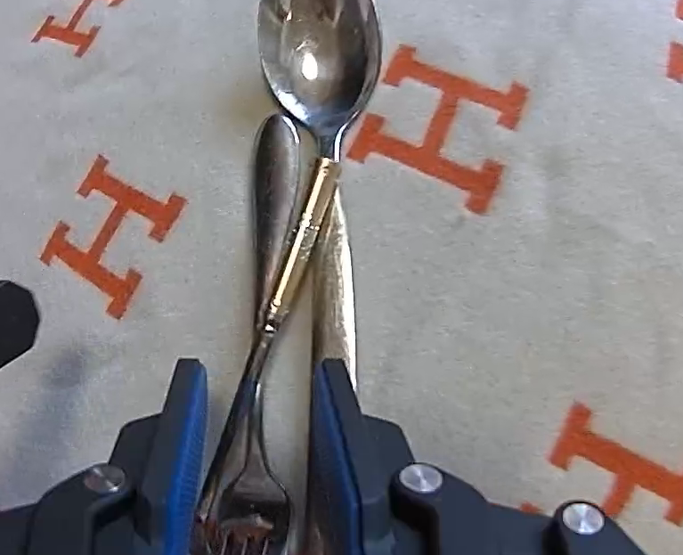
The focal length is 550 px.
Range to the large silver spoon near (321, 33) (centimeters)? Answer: around 15.4cm
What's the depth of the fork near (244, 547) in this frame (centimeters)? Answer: around 13.2cm
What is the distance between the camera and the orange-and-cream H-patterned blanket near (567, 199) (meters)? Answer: around 0.142m
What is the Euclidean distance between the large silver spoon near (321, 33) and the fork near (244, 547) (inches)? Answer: around 5.9in
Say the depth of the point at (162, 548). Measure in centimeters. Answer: around 7.0cm
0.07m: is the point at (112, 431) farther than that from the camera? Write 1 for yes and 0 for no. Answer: 1
